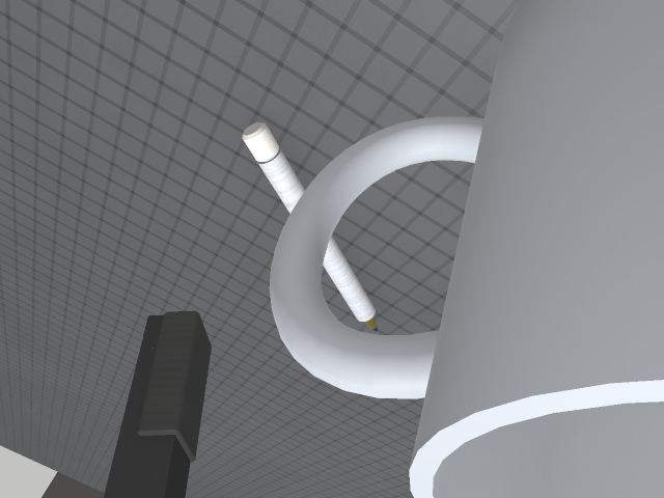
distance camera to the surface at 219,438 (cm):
41.4
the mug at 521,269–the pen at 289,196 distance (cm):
12.7
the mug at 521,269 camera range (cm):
5.9
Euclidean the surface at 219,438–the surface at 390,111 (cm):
33.6
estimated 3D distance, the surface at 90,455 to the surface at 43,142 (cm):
49.2
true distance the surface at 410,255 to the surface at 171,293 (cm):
13.3
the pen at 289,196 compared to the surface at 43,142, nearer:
pen at 289,196
